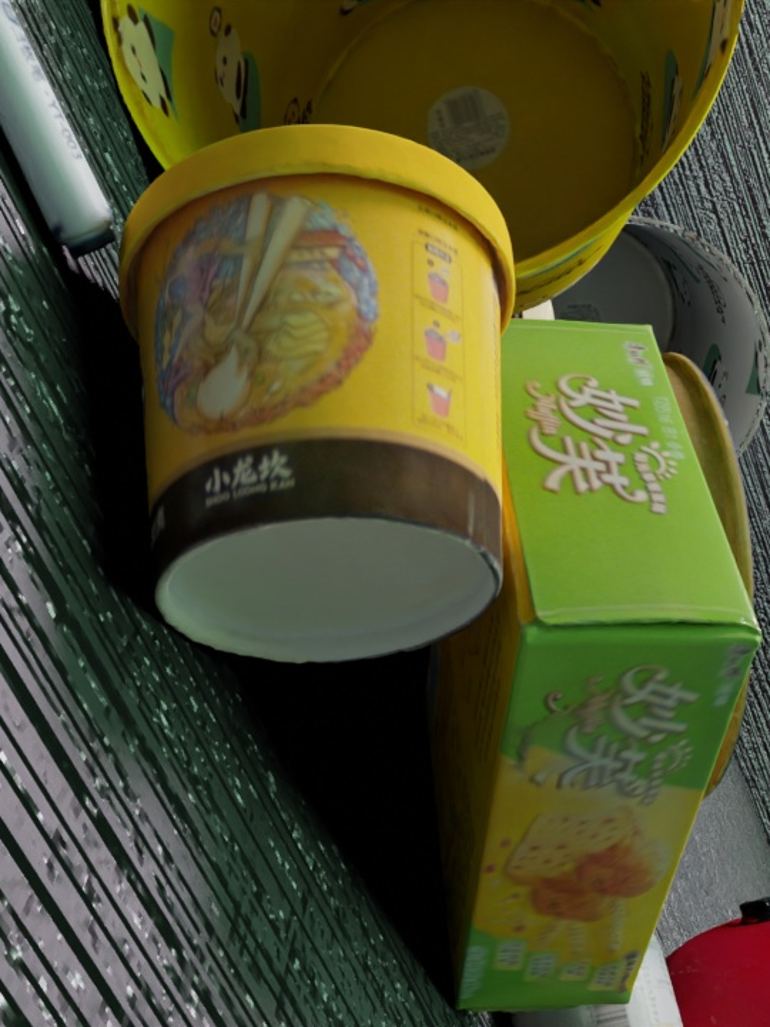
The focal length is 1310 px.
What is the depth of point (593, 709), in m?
0.436
